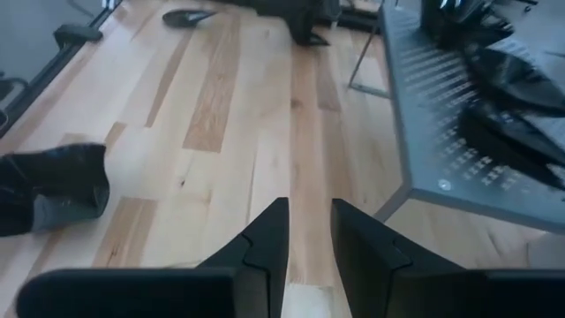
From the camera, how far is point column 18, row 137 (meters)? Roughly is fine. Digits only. 0.31
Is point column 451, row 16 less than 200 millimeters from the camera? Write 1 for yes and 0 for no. 0
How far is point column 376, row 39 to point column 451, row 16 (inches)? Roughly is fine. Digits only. 12
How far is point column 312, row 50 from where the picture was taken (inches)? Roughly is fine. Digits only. 22
